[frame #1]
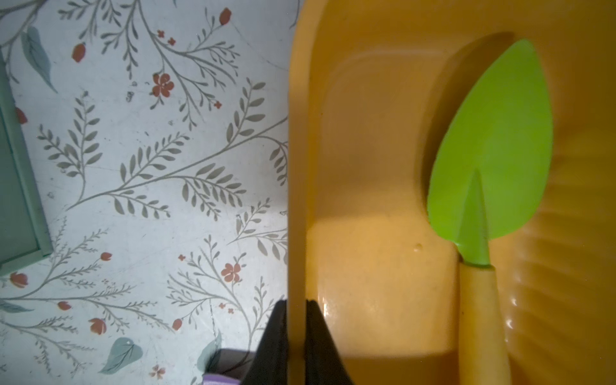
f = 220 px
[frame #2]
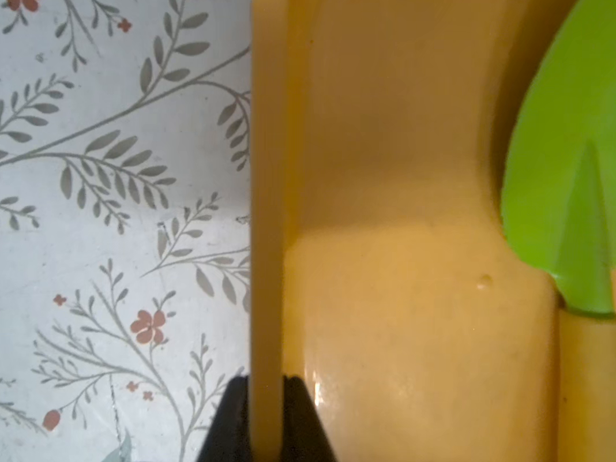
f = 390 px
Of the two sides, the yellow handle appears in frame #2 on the right.
